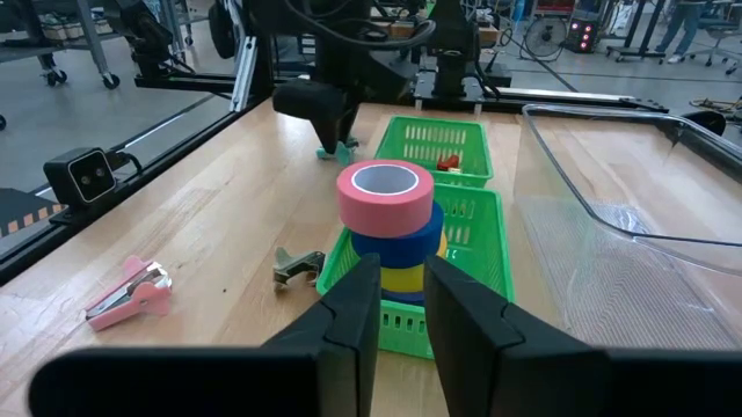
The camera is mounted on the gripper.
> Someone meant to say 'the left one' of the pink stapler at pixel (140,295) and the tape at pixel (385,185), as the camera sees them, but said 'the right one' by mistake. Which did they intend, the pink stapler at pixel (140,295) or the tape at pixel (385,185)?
the pink stapler
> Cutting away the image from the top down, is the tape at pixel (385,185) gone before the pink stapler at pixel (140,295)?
yes
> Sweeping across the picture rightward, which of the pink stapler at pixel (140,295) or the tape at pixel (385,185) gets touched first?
the pink stapler
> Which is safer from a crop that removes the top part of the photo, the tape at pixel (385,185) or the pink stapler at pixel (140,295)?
the pink stapler
